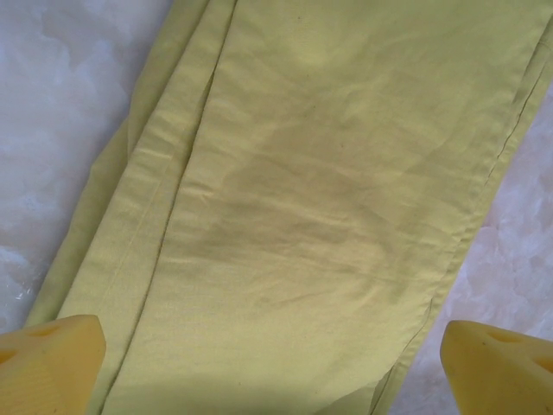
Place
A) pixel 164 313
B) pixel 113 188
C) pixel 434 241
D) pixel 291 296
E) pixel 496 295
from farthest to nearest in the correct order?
pixel 496 295, pixel 434 241, pixel 291 296, pixel 164 313, pixel 113 188

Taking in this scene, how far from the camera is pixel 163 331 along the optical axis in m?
0.195

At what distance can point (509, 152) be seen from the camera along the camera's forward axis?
0.905 ft

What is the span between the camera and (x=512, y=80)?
254 mm

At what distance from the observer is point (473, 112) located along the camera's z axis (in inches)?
9.80

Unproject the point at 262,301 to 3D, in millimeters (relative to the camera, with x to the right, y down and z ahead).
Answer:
(-5, 58, 219)

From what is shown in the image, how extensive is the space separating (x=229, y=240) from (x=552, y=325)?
0.434m

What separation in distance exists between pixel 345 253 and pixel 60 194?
0.575 feet

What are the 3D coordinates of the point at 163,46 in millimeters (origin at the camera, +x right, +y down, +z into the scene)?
(-53, -81, 166)

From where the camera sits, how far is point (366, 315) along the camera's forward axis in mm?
258

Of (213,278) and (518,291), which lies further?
(518,291)

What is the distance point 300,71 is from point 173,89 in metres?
0.075

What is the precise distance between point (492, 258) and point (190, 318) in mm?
285

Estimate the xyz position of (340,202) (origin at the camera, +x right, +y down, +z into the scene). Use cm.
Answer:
(4.5, -0.5, 22.2)

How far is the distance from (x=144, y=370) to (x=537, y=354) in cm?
19.4

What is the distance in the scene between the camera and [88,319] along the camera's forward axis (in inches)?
3.50

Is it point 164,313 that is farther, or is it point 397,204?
point 397,204

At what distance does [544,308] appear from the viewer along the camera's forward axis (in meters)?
0.385

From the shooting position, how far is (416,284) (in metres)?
0.274

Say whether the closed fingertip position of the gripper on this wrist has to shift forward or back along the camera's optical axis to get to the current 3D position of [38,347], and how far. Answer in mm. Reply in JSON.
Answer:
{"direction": "back", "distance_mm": 21}

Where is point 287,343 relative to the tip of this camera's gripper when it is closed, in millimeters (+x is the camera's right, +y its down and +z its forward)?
(11, 59, 143)

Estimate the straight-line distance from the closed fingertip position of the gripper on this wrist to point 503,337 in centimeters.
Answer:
5.6

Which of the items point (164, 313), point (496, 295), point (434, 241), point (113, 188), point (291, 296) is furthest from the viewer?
point (496, 295)

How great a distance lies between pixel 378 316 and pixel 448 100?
0.168m

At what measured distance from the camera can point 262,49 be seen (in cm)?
18.6

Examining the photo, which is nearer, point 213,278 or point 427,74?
point 213,278

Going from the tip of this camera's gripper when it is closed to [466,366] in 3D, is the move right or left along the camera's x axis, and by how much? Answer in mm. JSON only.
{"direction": "right", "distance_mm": 48}
